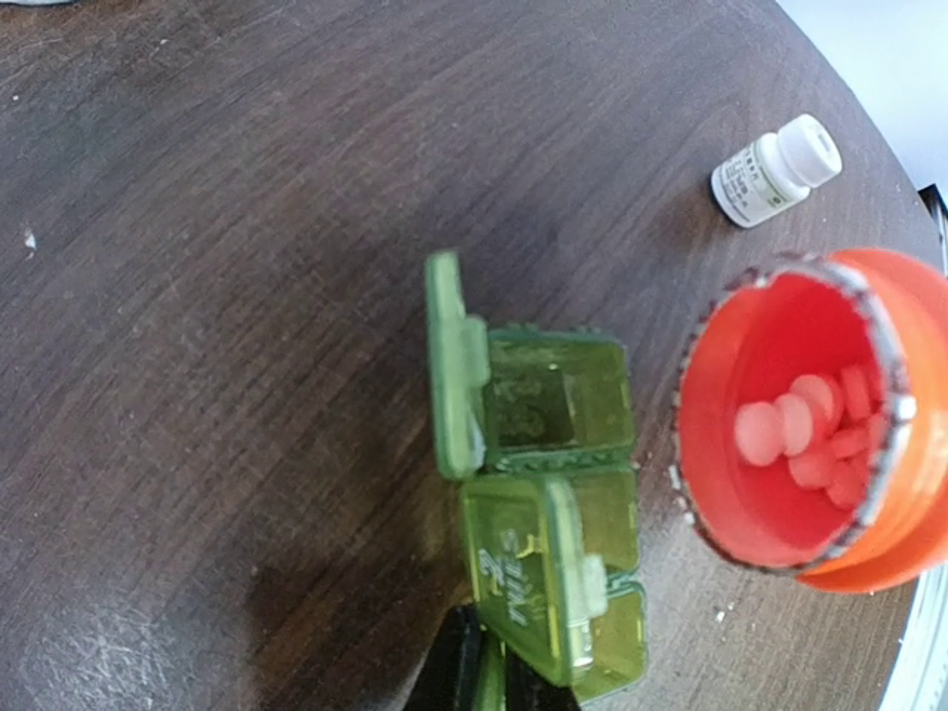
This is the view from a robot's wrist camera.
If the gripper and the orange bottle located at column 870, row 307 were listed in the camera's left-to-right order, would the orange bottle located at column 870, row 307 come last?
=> Yes
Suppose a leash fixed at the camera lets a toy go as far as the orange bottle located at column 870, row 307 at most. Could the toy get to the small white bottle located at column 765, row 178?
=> No
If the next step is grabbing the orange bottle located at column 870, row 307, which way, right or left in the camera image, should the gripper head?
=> Right
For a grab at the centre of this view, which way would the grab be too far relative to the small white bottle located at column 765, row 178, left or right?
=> Left
